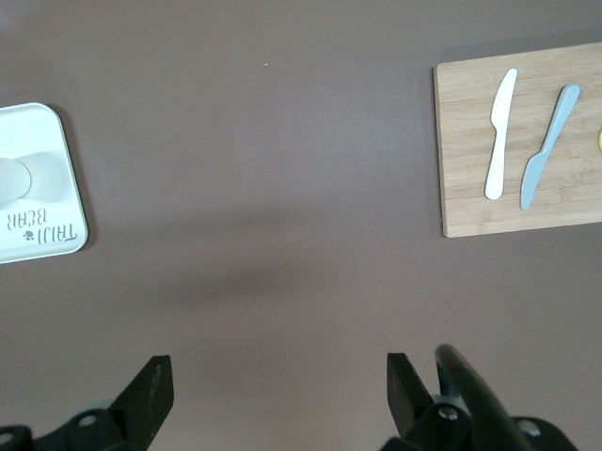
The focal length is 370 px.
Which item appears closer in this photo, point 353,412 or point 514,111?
point 514,111

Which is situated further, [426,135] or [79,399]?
[79,399]

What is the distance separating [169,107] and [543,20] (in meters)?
0.522

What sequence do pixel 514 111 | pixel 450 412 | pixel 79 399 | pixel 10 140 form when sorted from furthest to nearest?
1. pixel 79 399
2. pixel 10 140
3. pixel 514 111
4. pixel 450 412

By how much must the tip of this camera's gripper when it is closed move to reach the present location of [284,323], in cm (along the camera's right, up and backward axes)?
(-1.8, -8.9, -39.7)

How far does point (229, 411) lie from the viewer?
0.587 meters

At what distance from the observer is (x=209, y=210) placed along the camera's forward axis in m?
0.537

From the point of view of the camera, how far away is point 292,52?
499 mm

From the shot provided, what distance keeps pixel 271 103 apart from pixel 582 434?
2.303 ft

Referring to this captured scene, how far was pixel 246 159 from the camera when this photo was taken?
52.4 centimetres

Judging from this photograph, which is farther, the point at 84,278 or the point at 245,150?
the point at 84,278

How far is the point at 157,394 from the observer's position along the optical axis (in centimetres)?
13.4

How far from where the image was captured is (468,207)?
20.16 inches

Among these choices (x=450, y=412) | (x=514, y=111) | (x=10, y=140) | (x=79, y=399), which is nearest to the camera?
(x=450, y=412)

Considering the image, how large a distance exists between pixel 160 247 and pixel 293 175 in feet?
0.749

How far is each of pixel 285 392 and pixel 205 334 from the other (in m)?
0.157

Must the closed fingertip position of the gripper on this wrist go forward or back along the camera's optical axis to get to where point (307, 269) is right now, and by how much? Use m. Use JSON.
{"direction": "forward", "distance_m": 0.382}

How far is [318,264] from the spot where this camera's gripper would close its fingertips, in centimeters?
38.2

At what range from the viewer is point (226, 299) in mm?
557

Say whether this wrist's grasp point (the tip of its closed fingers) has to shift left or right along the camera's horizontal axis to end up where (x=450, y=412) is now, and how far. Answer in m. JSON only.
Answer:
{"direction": "right", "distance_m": 0.052}

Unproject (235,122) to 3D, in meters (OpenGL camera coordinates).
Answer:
(-0.096, 0.149, -0.517)

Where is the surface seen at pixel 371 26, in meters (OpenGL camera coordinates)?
(0.092, 0.272, -0.491)

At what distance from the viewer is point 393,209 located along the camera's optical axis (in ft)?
1.732

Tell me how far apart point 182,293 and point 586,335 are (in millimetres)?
618

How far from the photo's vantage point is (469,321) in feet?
1.804

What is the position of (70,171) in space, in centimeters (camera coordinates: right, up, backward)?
(-34.4, 8.2, -53.2)

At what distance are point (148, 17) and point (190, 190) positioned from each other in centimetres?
24.4
